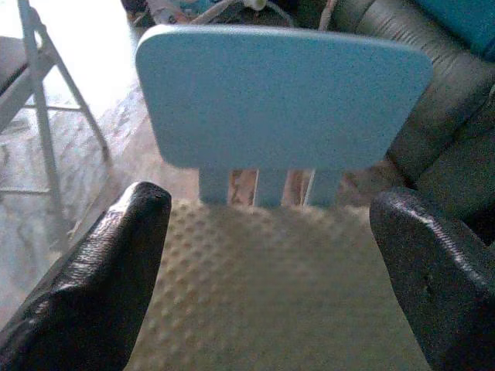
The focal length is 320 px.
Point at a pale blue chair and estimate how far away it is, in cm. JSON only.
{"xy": [283, 93], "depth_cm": 38.9}
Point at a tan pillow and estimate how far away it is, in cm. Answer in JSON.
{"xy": [270, 286], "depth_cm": 39.7}
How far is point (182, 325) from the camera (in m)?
0.36
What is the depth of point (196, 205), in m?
0.47
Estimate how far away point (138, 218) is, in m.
0.08
